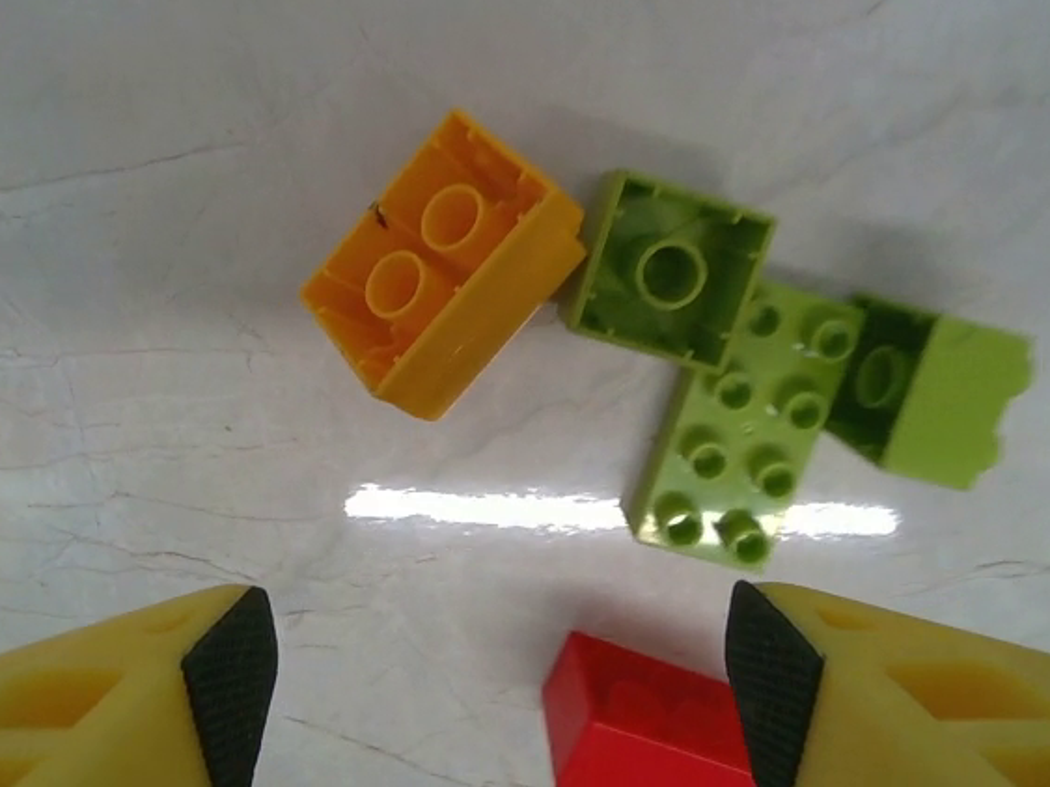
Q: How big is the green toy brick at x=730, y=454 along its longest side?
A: Approx. 60 millimetres
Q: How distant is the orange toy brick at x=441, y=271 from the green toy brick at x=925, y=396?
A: Approx. 93 millimetres
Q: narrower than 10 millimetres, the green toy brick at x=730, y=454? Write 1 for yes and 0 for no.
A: 0
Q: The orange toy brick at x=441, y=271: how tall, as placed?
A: Approx. 37 millimetres
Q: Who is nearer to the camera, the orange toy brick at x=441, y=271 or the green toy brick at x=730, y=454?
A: The orange toy brick
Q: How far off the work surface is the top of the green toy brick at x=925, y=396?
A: Approx. 31 millimetres
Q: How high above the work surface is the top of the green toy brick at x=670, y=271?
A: Approx. 24 millimetres
